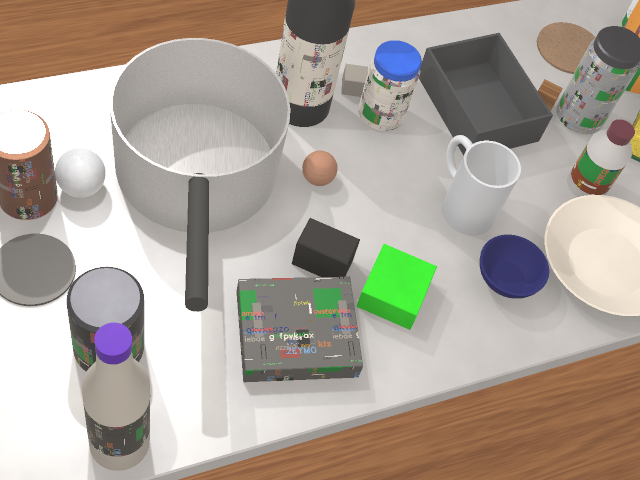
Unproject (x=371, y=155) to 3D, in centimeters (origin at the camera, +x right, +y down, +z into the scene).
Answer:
(6.5, -10.7, 123.7)

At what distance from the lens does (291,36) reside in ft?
3.71

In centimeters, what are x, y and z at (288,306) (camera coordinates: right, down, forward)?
(-3.4, 7.2, 106.8)

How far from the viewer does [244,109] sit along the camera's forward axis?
1.22 metres

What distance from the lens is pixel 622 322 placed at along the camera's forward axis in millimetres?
1158

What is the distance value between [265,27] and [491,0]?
0.61 meters

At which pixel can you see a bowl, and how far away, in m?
[513,266], 1.173 m

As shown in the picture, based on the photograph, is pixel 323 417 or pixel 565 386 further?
pixel 565 386

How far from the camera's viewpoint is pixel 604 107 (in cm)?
125.8

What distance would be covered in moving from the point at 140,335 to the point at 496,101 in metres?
0.60

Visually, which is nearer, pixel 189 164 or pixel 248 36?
pixel 189 164

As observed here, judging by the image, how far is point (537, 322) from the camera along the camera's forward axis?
114.0cm

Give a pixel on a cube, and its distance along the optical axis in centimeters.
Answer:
[354, 80], 126.2 centimeters

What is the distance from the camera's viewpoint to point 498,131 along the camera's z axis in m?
1.23

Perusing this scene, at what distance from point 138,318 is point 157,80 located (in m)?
0.35

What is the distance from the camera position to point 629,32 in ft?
4.00

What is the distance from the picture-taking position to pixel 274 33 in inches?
92.68

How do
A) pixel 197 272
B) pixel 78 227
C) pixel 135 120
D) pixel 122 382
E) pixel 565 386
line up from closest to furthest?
pixel 122 382 < pixel 197 272 < pixel 78 227 < pixel 135 120 < pixel 565 386

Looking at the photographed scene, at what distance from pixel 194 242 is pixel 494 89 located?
1.784 ft
